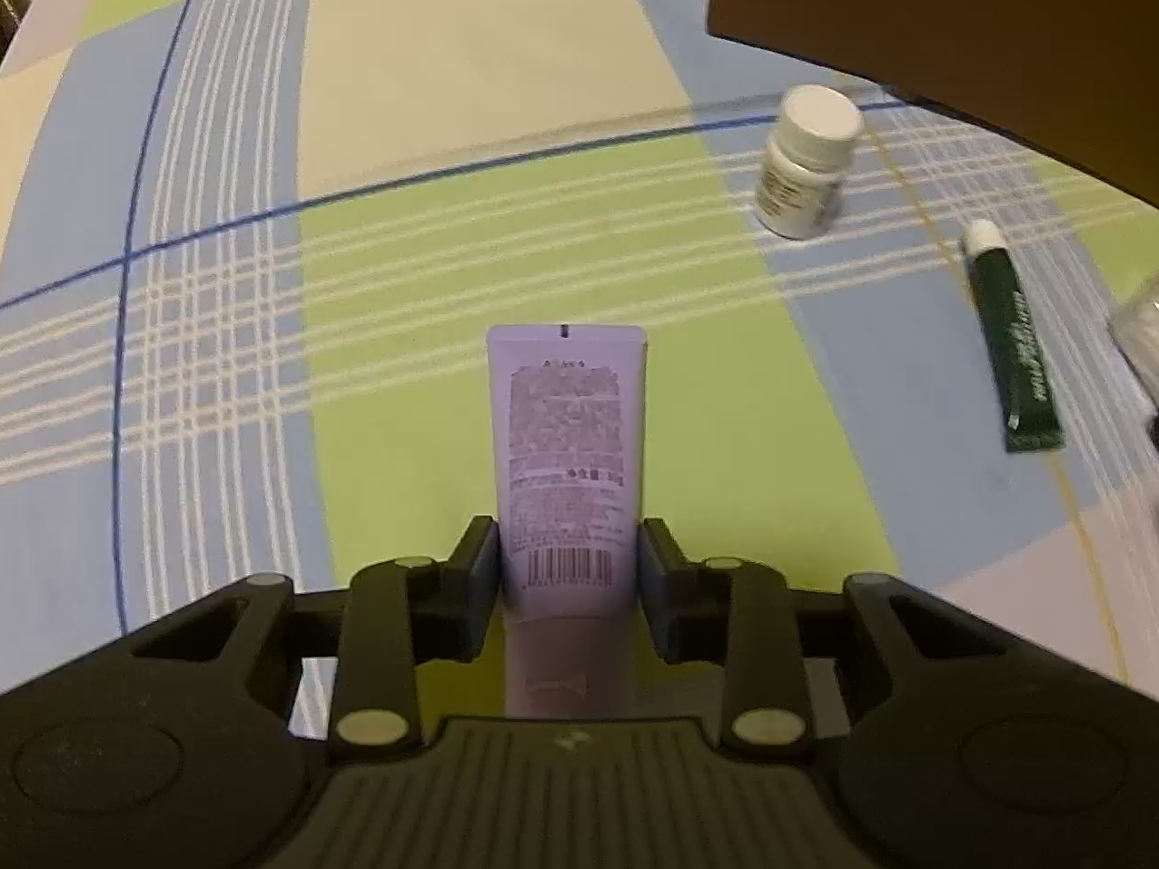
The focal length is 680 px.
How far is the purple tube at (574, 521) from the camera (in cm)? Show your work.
Physical size ≈ 2.7 cm
Opposite edges: (500, 521), (638, 521)
Size in pixels = 638 − 500 = 138 px
Depth = focal length × physical size / size in pixels = 680 × 2.7 / 138 = 13.3 cm
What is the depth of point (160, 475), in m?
0.18
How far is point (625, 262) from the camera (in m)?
0.21
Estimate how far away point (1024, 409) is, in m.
0.18
